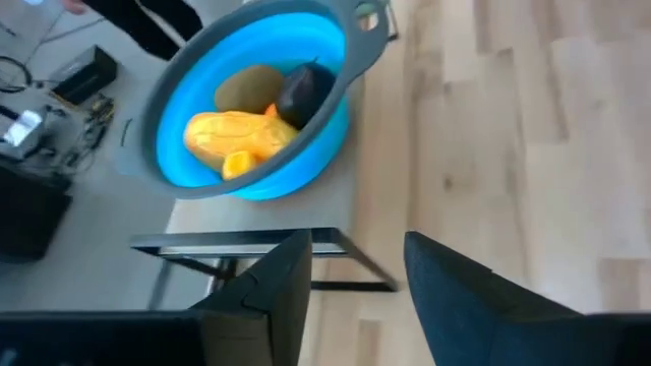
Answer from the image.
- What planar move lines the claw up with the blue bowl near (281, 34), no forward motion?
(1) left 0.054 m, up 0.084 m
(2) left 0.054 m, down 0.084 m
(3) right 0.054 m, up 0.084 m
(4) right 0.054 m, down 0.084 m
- (1)
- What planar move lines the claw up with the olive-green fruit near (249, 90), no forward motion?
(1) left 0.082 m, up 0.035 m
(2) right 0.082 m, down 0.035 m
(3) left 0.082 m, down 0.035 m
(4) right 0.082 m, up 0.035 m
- (1)
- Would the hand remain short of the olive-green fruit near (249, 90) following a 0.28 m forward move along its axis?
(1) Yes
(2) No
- (2)
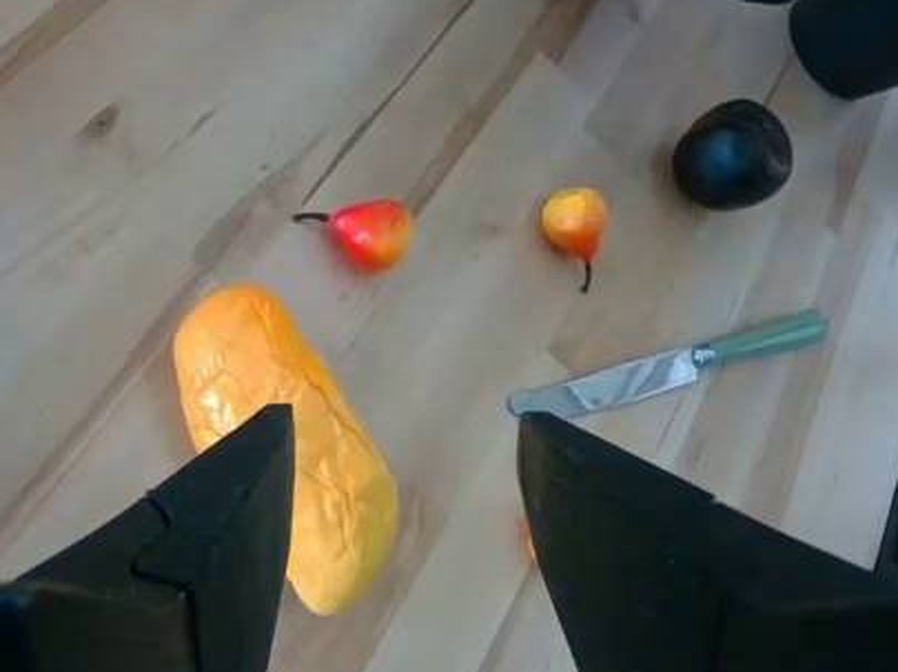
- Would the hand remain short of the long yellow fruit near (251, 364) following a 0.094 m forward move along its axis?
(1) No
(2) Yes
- (2)
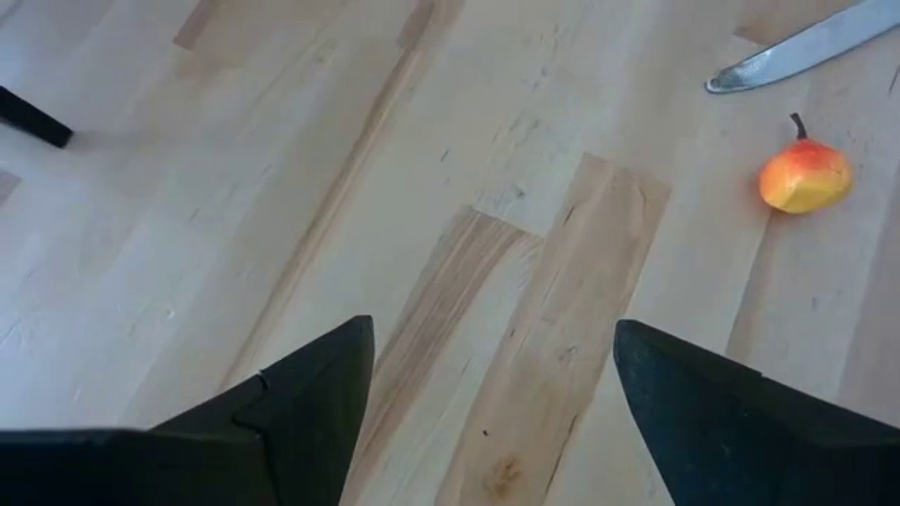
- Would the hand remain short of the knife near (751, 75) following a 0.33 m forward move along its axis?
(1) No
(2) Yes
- (1)
